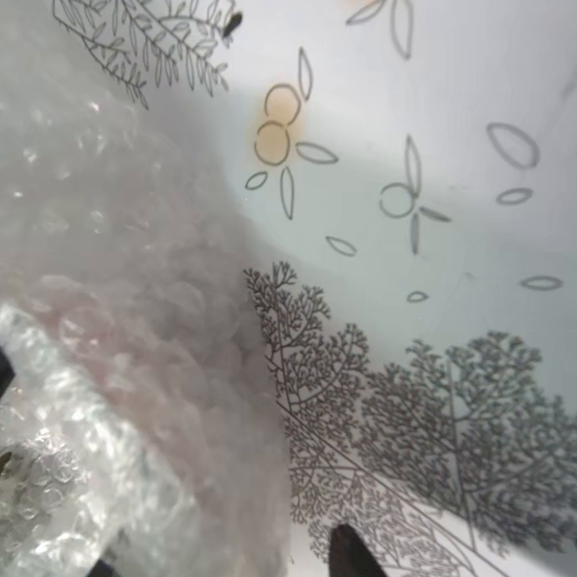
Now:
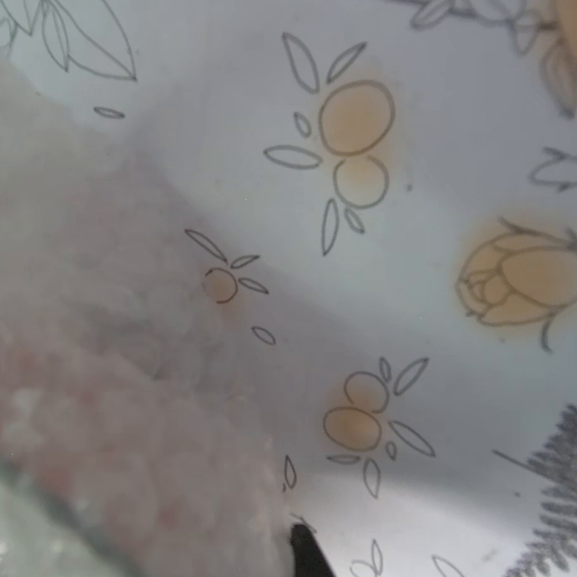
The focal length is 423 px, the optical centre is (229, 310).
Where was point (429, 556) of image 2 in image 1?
[482, 130]
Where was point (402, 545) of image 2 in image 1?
[445, 128]
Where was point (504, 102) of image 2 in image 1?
out of view
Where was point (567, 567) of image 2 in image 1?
out of view
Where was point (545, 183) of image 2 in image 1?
out of view
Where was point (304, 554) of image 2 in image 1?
on the gripper
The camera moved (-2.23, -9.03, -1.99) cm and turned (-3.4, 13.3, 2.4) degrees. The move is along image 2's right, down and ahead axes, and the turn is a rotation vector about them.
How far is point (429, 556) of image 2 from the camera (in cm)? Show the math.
In image 1: (482, 130)
Lens distortion: small, but non-square pixels can throw off triangulation
Depth by eye ≈ 10.0 cm
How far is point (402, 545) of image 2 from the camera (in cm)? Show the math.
In image 1: (445, 128)
Lens distortion: small, but non-square pixels can throw off triangulation
Depth by eye ≈ 10.2 cm
